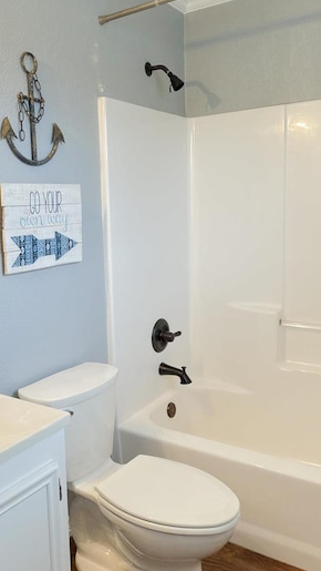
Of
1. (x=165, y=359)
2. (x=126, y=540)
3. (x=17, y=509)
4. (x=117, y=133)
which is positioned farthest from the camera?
(x=165, y=359)

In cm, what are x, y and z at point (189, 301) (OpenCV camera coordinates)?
(15, 8, 284)

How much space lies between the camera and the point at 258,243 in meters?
2.63

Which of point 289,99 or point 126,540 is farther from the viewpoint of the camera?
point 289,99

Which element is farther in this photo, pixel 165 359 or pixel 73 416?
pixel 165 359

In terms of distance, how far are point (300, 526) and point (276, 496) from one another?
0.13 metres

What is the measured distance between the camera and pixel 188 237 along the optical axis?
279cm

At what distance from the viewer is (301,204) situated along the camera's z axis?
2499 mm

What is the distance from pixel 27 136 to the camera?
5.63 ft

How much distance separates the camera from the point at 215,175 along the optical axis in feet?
8.88

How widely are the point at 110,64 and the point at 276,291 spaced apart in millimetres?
1313

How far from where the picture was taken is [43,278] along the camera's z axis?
183cm

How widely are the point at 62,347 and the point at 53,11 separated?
1.22 metres

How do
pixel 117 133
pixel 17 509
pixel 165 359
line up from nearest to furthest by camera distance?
1. pixel 17 509
2. pixel 117 133
3. pixel 165 359

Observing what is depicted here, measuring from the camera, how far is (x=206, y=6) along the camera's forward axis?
102 inches

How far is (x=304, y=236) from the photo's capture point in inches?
98.8

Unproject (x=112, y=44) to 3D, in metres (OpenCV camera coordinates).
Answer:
(-0.21, -1.00, 2.13)

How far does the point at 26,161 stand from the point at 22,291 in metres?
0.44

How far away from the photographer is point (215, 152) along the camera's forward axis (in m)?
2.69

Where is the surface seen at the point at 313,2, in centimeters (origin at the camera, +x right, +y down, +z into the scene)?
(66, -124, 236)

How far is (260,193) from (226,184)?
19 cm

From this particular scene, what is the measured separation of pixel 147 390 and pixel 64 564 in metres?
1.18

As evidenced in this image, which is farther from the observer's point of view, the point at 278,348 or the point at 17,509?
the point at 278,348
